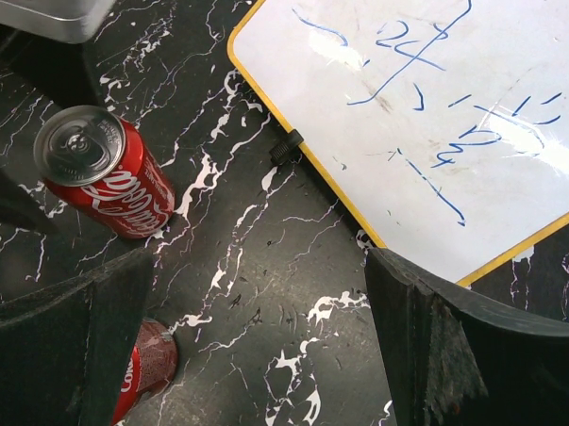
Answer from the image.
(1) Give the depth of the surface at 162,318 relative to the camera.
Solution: Roughly 30.2 centimeters.
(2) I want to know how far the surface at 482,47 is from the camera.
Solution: Roughly 26.3 centimeters.
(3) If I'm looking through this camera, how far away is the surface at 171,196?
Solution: Roughly 31.5 centimeters.
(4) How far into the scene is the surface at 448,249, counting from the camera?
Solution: Roughly 28.1 centimeters.
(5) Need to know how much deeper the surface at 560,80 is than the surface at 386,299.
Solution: Roughly 12.0 centimeters.
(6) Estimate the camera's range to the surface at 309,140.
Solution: Roughly 32.1 centimeters.
